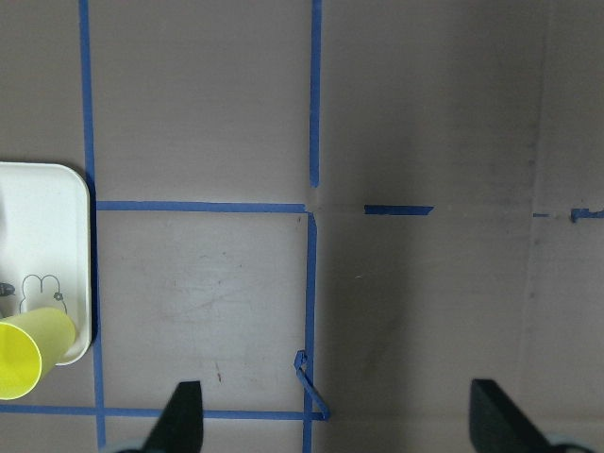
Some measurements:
(1) Camera-to-spot at pixel (523,387) range?
Options: 96.9 cm | 49.8 cm
Solution: 49.8 cm
(2) Could you estimate how far the spot at pixel (354,142) is from the camera?
Options: 89.2 cm | 12.7 cm | 46.5 cm | 24.3 cm
Solution: 46.5 cm
(3) Measure the straight-line distance from the spot at pixel (371,390) to the spot at pixel (523,387).
Options: 11.5 cm | 17.4 cm
Solution: 17.4 cm
(4) The spot at pixel (58,254) is how far from the camera?
Options: 117.2 cm | 48.1 cm | 75.0 cm
Solution: 48.1 cm
